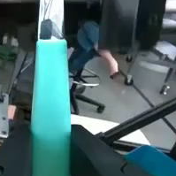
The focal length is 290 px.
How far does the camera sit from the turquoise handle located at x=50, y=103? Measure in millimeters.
around 102 mm
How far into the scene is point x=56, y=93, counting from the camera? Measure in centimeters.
around 10.3 cm
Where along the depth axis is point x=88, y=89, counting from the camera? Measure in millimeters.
around 3207 mm
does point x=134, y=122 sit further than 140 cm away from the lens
no
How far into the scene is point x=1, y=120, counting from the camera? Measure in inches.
around 23.6 in
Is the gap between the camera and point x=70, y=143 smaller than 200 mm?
yes
